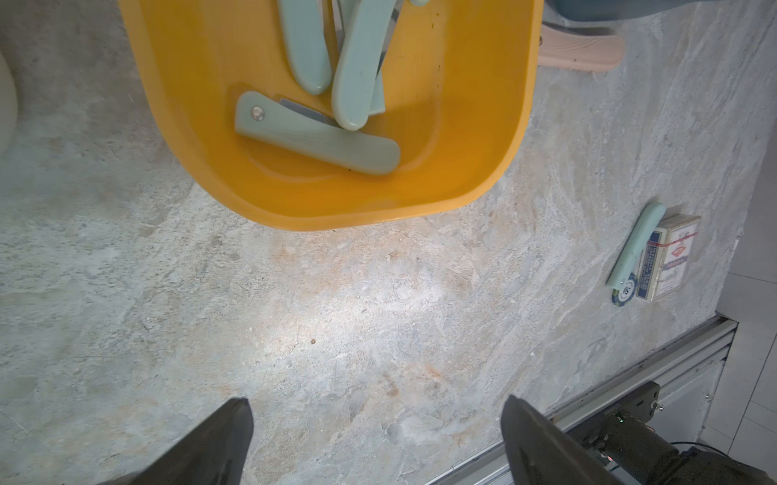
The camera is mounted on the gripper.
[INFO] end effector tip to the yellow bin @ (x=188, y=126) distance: 11.6 cm
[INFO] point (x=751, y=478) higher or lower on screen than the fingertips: lower
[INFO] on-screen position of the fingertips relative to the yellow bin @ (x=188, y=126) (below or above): below
